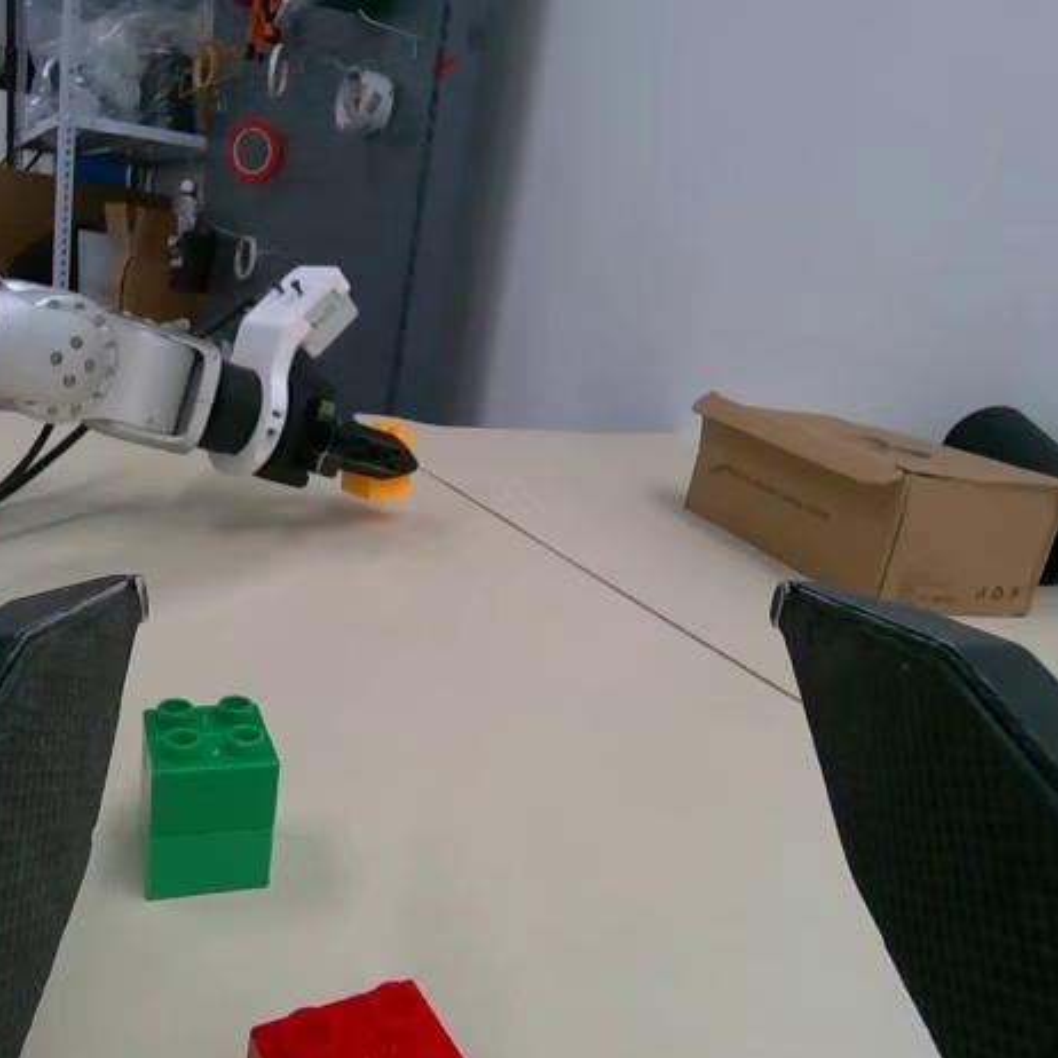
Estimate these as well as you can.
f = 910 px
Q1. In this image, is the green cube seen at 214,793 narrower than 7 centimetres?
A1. yep

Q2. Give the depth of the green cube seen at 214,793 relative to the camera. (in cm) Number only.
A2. 22.0

